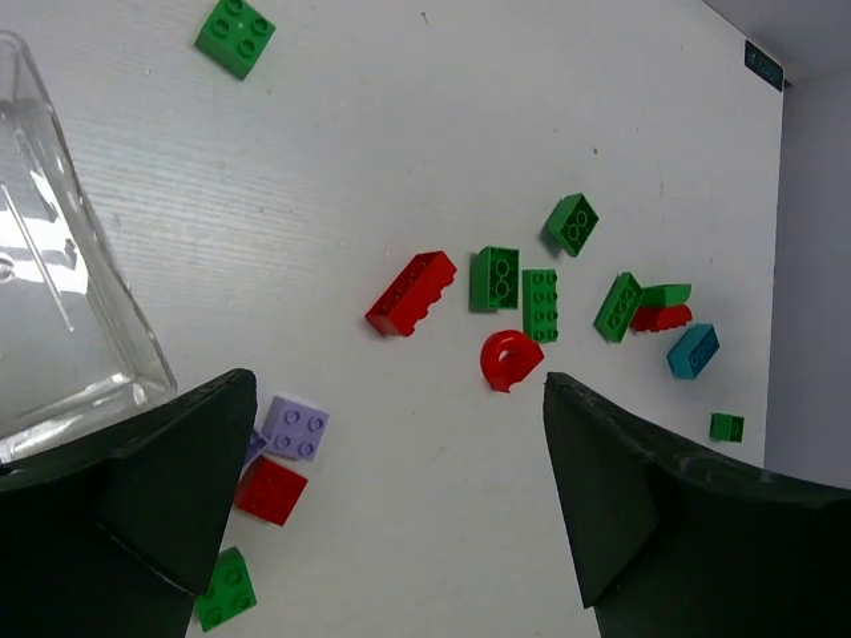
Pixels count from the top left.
### Which direction, right or left, would the green lego near [234, 33] travel in this view if relocated to the gripper's other side?
A) right
B) left
A

### Suppose the green lego near [234, 33] and the small green brick near [539, 282] trade spots. Would the green lego near [234, 33] then be the one farther left in the image?
A) yes
B) no
B

